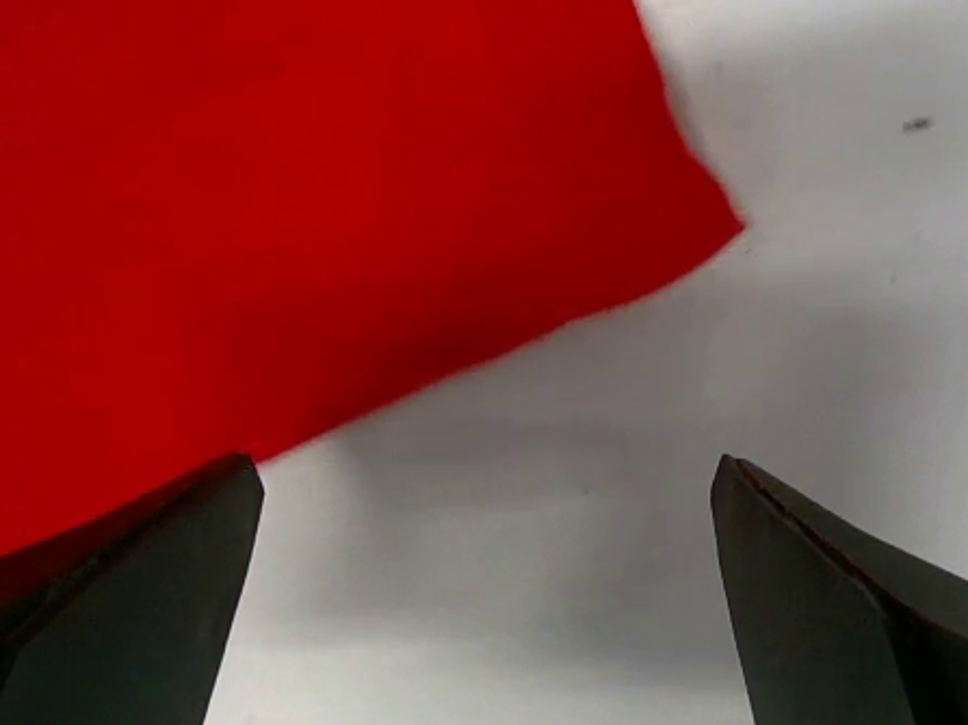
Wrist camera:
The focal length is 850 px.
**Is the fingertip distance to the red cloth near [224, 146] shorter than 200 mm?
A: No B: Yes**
B

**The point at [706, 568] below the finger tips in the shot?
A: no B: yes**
B

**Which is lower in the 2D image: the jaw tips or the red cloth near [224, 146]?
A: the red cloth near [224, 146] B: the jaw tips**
B

